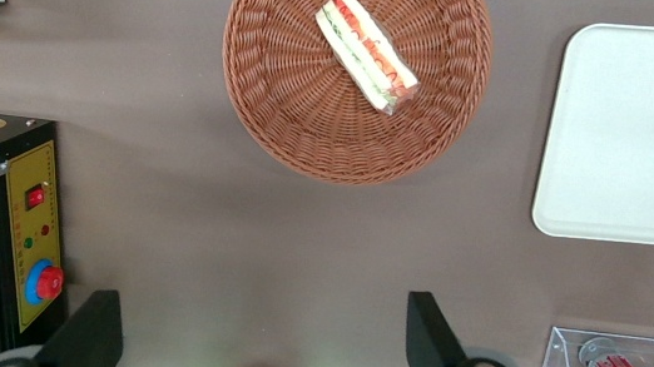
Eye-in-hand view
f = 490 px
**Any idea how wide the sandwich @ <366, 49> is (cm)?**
5.1

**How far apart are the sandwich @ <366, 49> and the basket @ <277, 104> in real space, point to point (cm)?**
15.0

